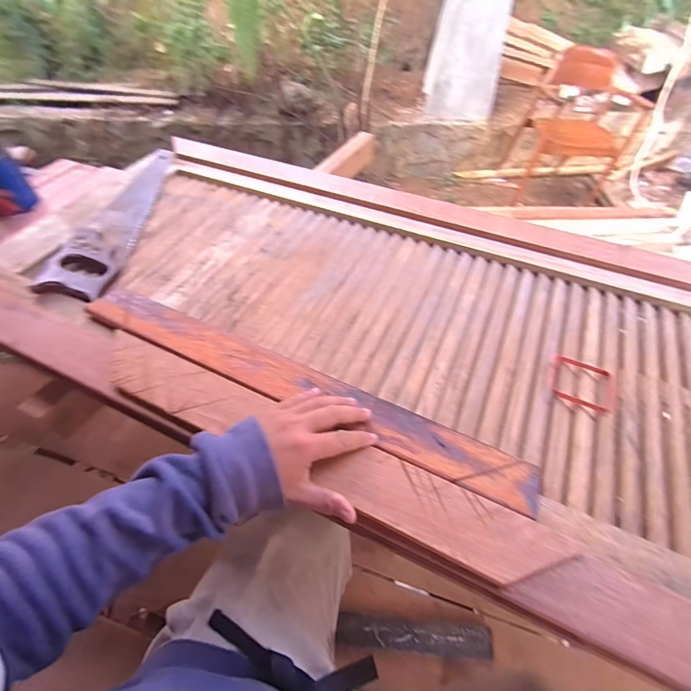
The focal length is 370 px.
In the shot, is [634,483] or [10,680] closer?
[10,680]

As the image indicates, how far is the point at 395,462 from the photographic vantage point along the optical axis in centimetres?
38.4

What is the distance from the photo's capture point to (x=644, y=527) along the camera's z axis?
1.256ft

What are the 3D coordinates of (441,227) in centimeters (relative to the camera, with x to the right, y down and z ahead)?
(17.1, -21.1, 67.2)

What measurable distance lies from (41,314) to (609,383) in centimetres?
78.5

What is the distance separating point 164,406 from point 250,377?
10.1cm

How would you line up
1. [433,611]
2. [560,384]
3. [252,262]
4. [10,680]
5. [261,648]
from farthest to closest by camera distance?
[433,611] > [252,262] > [560,384] > [261,648] > [10,680]

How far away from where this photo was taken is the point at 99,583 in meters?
0.291

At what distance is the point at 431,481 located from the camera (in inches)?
14.70

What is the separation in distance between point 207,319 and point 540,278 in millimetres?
533

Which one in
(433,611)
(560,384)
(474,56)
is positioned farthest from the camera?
(474,56)

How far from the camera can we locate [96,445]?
39.38 inches

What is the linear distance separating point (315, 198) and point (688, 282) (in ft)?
2.123

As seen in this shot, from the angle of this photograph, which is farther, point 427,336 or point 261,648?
point 427,336

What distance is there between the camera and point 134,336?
18.99 inches

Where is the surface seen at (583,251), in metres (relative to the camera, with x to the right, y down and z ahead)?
(0.401, -0.158, 0.634)

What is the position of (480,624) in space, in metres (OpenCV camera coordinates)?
(0.255, 0.528, 0.702)

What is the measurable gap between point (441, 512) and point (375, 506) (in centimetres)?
6.2

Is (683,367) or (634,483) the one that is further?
(683,367)

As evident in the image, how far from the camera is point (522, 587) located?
327 mm

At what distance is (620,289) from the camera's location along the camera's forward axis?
1.939ft

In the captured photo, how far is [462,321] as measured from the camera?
21.79 inches

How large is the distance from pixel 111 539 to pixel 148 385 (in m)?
0.191
